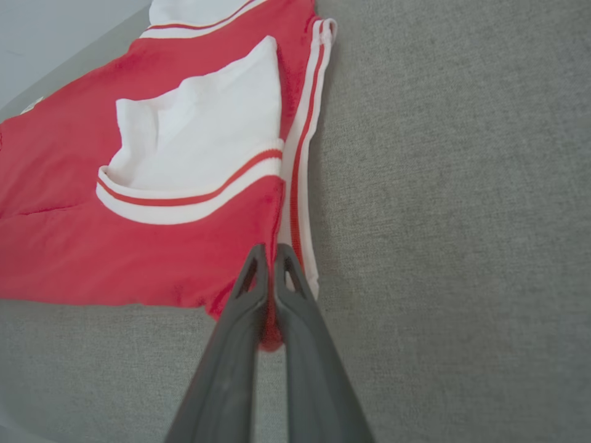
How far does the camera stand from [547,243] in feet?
0.373

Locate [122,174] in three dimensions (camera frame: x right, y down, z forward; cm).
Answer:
(-11.2, -3.0, 18.9)

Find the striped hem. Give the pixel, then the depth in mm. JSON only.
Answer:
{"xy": [302, 154], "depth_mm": 157}

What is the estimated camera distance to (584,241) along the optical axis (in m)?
0.109

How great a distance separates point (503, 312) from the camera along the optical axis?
0.115m

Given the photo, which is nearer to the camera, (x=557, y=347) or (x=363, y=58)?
(x=557, y=347)

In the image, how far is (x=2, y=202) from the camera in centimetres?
26.5

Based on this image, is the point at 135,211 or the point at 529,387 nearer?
the point at 529,387

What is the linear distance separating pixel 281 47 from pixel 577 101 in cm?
14.6

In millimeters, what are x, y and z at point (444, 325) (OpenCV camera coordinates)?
(59, 41, 122)

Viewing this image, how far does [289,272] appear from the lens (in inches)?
3.57

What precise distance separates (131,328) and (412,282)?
0.163m

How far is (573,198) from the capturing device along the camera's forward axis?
114 millimetres

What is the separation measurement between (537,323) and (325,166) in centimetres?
10.7

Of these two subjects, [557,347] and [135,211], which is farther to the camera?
[135,211]

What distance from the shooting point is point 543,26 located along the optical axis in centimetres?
13.6

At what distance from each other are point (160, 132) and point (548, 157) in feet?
0.669

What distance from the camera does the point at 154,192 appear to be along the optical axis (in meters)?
0.175
